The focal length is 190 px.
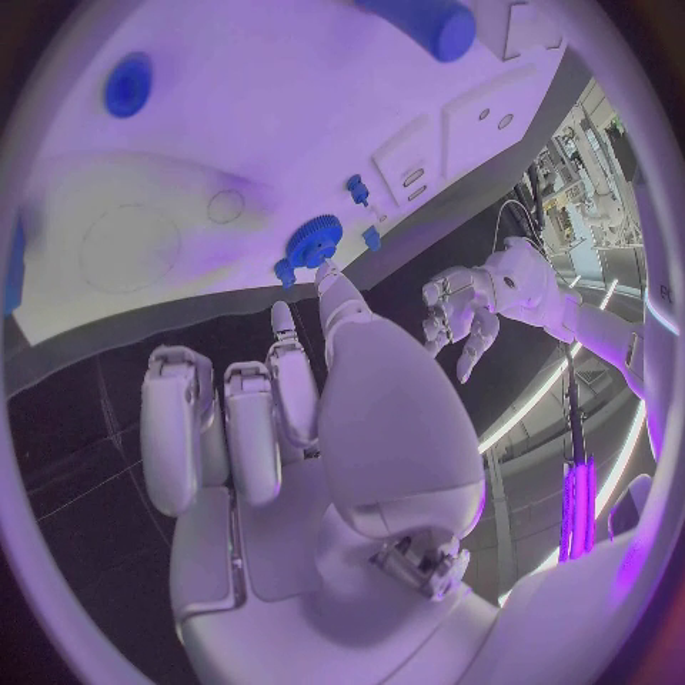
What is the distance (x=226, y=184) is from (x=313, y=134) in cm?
5.0

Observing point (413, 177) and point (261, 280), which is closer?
point (413, 177)

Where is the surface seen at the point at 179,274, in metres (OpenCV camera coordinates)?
(-0.115, -0.040, 0.110)

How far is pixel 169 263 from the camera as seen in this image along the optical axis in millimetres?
95

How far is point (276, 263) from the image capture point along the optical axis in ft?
0.625

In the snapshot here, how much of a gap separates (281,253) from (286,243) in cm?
1.3

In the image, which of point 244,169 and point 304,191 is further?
point 304,191

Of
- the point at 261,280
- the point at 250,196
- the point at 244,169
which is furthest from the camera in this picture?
the point at 261,280

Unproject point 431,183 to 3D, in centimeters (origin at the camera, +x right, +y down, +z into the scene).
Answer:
(11.5, -15.3, 18.6)

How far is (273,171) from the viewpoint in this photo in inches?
3.34

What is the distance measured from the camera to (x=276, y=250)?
0.169 meters

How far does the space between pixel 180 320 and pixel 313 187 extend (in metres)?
0.169

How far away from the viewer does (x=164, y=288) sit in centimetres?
10.9

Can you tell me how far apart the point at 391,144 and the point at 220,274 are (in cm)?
16.2

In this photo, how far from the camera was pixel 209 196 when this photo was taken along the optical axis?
7.8cm

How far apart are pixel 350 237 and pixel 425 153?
0.415 ft

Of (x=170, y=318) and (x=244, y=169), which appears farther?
(x=170, y=318)

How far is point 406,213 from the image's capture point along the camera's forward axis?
0.814 feet

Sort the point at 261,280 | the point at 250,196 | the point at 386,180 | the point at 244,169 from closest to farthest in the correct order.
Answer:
the point at 244,169 → the point at 250,196 → the point at 386,180 → the point at 261,280

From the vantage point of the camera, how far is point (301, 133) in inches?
2.85

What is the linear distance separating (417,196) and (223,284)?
230 millimetres

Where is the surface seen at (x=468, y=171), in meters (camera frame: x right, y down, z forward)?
(0.188, -0.194, 0.194)

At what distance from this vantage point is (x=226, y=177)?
7.6cm
